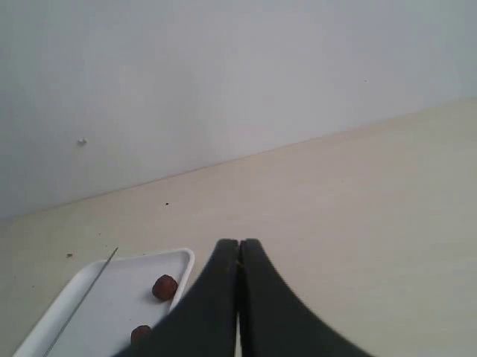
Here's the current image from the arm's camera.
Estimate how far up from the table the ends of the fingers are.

210 mm

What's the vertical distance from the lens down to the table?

286 mm

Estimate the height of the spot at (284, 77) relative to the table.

131 mm

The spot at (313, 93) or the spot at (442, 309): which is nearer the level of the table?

the spot at (442, 309)

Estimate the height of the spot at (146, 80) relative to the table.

197 mm

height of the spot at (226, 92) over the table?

135 mm

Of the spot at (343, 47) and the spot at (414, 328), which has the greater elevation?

the spot at (343, 47)

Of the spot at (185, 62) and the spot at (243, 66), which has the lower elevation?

the spot at (243, 66)

